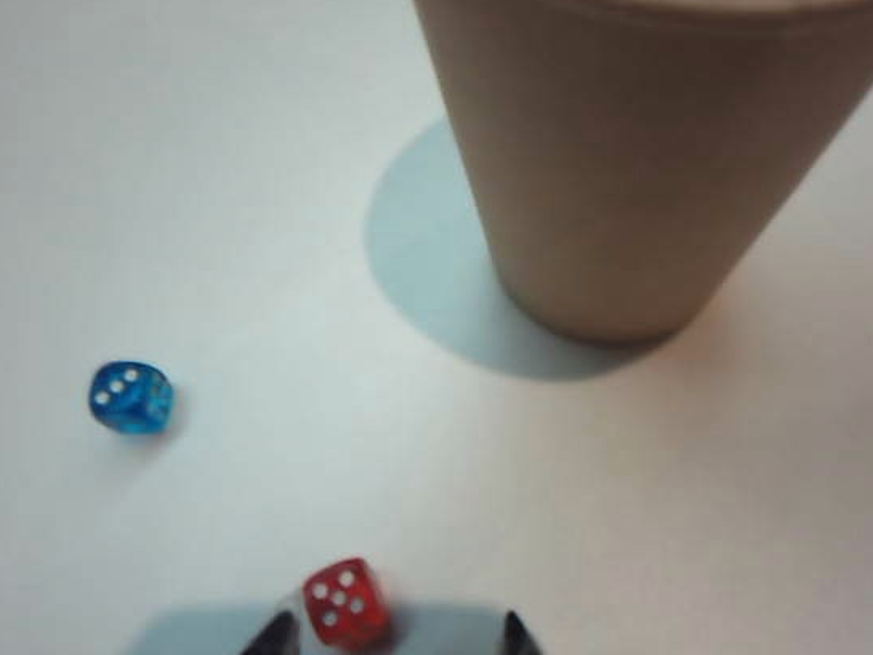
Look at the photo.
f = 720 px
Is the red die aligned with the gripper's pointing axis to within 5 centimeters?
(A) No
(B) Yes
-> (B)
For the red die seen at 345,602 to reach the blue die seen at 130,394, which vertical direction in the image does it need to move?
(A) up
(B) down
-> (A)
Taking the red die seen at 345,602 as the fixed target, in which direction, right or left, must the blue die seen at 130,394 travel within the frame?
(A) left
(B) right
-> (B)
